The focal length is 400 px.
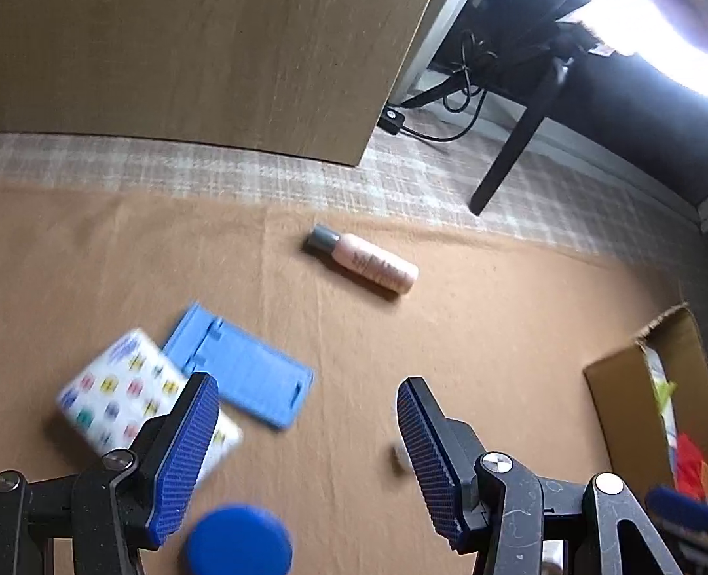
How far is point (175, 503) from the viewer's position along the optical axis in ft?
0.23

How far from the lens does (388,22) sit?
21.8 cm

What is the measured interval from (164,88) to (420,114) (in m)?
0.25

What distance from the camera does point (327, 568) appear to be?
6.89 inches

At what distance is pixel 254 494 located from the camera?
18.1 cm

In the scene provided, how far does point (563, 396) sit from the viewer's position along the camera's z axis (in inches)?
11.32

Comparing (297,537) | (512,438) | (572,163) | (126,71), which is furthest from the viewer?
(572,163)

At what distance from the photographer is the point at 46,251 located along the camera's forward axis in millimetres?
188

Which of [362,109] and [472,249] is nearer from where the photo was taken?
[362,109]

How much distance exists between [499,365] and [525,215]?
0.580 feet

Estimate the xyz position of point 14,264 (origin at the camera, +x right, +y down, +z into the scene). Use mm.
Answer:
(-199, -12, 175)

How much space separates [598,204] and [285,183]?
1.419 ft

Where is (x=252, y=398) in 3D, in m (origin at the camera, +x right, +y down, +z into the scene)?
(-0.052, 0.058, 0.199)

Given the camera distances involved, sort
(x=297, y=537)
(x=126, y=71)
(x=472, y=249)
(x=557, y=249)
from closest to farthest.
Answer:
1. (x=297, y=537)
2. (x=126, y=71)
3. (x=472, y=249)
4. (x=557, y=249)

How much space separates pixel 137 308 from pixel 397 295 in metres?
0.16

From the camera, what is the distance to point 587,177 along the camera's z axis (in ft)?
1.62

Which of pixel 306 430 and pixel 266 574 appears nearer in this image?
pixel 266 574

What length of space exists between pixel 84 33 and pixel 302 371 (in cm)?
25.4

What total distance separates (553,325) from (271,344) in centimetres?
23.9

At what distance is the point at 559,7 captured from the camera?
25.3cm

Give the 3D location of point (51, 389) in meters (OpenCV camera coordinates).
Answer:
(-0.154, 0.055, 0.160)

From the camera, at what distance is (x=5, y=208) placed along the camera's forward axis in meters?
0.18

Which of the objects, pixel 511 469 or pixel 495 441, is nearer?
pixel 511 469
